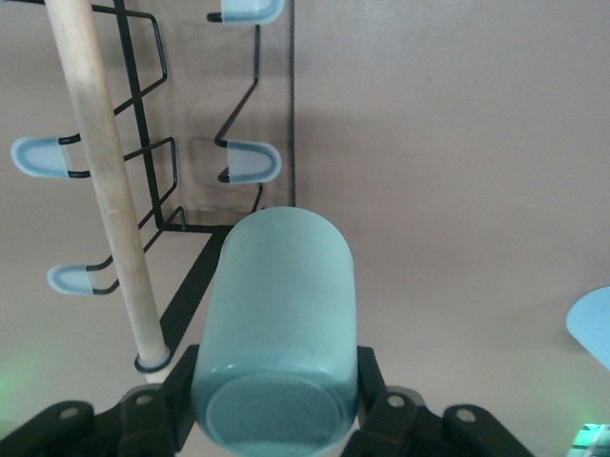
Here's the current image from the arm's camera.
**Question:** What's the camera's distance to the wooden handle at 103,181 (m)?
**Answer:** Around 0.148 meters

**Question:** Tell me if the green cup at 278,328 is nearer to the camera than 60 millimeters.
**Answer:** No

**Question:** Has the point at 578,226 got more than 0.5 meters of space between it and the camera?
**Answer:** No

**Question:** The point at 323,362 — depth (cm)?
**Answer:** Around 11.3 centimeters

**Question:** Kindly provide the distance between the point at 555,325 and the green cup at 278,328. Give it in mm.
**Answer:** Around 391 millimeters

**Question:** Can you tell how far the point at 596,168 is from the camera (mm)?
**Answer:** Around 311 millimeters

